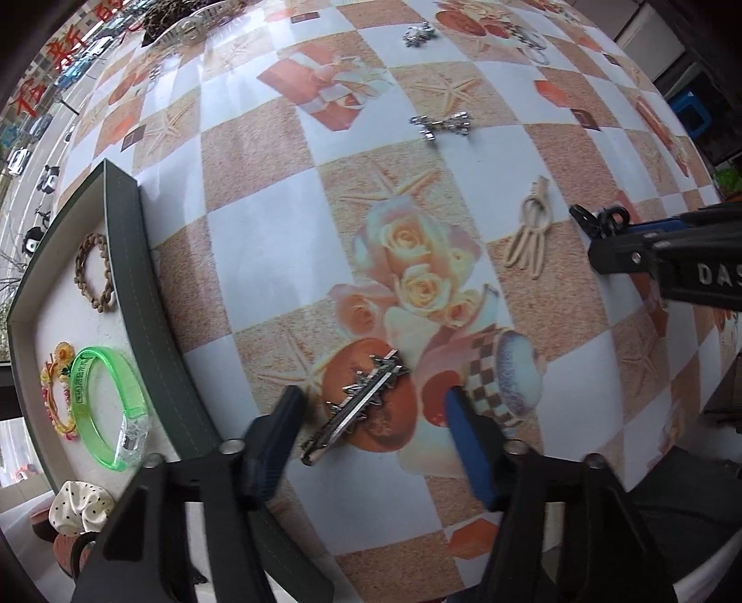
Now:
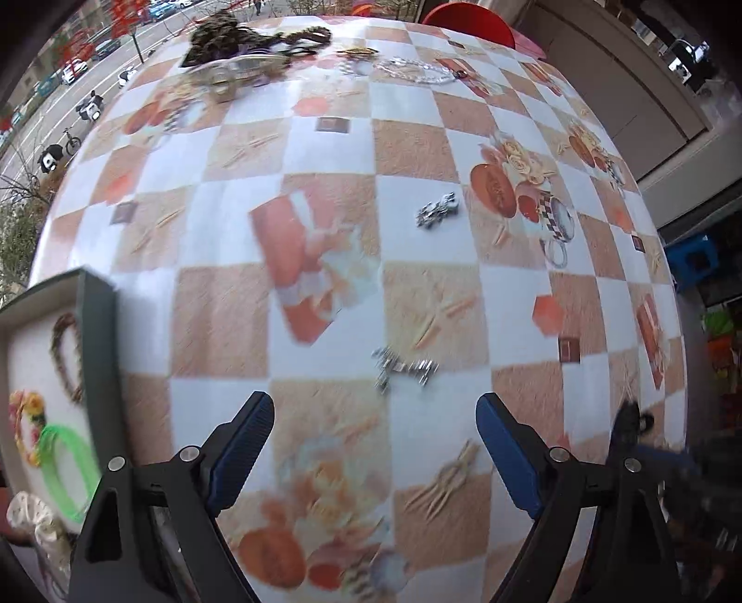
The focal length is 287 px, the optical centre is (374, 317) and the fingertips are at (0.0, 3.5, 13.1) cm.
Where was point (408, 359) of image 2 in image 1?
[444, 119]
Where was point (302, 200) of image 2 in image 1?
[301, 56]
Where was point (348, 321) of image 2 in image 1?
[376, 106]
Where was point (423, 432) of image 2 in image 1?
[488, 176]
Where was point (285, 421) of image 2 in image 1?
[344, 194]
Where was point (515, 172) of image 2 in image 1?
[474, 13]
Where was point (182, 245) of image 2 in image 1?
[199, 119]
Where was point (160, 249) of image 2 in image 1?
[178, 135]
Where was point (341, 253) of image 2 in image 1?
[350, 71]
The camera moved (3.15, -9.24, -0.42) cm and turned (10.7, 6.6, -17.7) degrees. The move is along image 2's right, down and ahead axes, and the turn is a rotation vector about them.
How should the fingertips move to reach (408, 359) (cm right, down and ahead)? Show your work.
Match in image 1: (444, 119)
Lens distortion: too large to triangulate
Depth by eye ≈ 15.6 cm
Right of the camera = (x - centre x) × depth / focal length = (408 - 374) × 15.6 / 287 = 1.8 cm
Down from the camera = (y - centre y) × depth / focal length = (359 - 317) × 15.6 / 287 = 2.3 cm
From the fingertips = (right, down, depth) - fingertips = (1.8, 2.3, 15.6) - (0.0, 3.5, 13.1) = (1.8, -1.2, 2.5) cm
Would the fingertips close on that exact spot? no
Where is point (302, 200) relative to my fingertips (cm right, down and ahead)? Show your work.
Match in image 1: (301, 56)
Lens distortion: too large to triangulate
Depth by eye ≈ 16.7 cm
Right of the camera ≈ -4.6 cm
Down from the camera ≈ -7.4 cm
From the fingertips = (right, down, depth) - fingertips = (-4.6, -7.4, 16.7) - (0.0, 3.5, 13.1) = (-4.6, -10.9, 3.6) cm
Would the fingertips close on that exact spot? no
